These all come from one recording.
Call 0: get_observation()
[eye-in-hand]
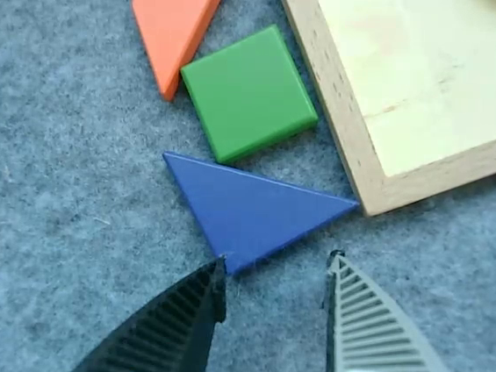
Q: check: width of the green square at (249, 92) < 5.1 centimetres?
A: yes
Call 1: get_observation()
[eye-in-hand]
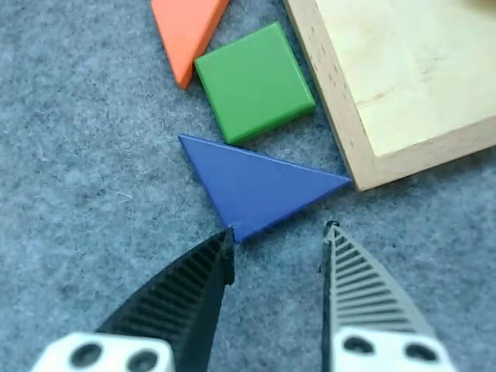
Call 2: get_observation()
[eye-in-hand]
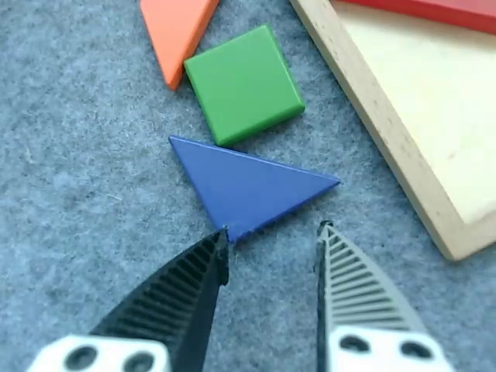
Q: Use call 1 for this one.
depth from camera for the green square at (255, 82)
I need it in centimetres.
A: 12.6 centimetres
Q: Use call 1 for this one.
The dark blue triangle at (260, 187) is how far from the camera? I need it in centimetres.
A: 12.3 centimetres
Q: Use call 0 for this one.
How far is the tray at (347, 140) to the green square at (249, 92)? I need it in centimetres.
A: 3.5 centimetres
